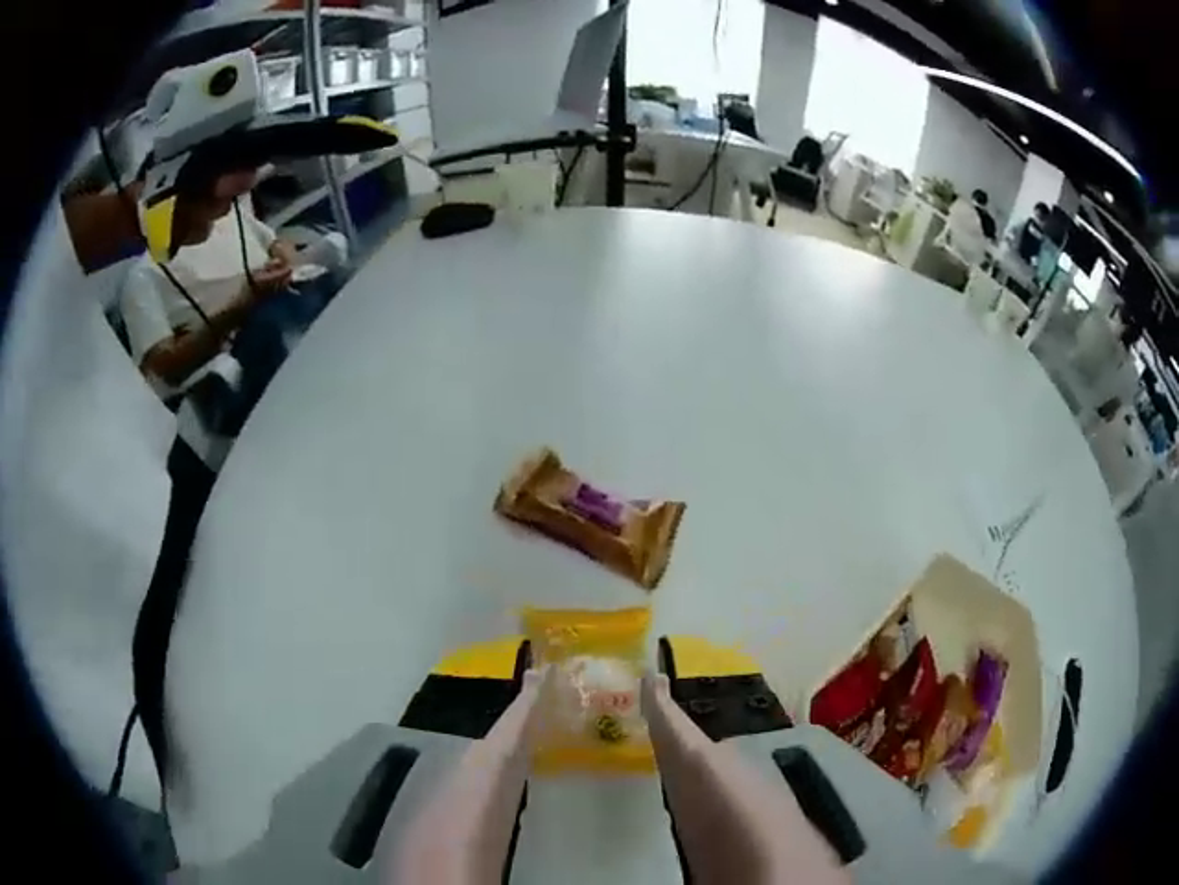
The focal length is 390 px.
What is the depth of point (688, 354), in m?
0.266
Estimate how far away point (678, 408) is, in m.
0.234
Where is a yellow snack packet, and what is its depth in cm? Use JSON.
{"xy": [592, 719], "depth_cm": 12.0}
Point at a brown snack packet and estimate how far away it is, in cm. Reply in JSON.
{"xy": [629, 535], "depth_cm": 16.6}
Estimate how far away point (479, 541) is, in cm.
18.0
